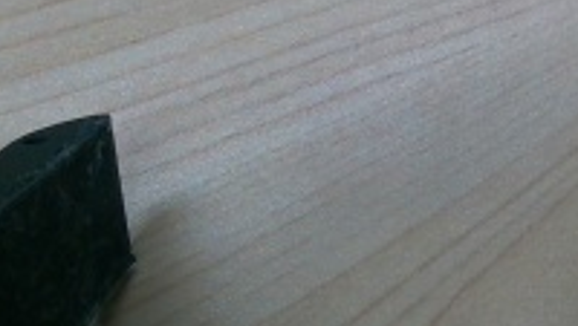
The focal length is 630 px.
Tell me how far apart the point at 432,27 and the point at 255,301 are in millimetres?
56

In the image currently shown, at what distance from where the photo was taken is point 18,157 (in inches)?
2.88

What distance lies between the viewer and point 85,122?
0.267 feet

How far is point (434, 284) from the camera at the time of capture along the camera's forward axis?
0.092 meters

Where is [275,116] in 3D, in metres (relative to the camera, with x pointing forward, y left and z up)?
(0.105, 0.002, 0.008)

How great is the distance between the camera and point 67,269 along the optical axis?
7.4cm

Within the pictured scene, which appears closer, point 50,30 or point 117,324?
point 117,324

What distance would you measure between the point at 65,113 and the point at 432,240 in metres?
0.064

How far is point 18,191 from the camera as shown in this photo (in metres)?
0.067

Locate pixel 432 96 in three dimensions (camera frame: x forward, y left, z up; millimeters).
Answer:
(104, -24, 11)

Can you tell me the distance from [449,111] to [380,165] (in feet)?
0.050

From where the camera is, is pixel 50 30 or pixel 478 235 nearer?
pixel 478 235

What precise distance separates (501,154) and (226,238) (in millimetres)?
46

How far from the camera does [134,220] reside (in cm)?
10.1

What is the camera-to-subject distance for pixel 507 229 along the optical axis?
0.309 ft

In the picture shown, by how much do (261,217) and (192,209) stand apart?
0.011 meters

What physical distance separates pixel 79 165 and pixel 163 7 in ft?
0.160

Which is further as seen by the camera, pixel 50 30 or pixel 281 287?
pixel 50 30

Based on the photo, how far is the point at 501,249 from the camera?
0.093 m

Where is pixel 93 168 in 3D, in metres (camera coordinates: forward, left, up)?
(0.079, 0.023, -0.001)

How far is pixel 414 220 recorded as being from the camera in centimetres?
9.6
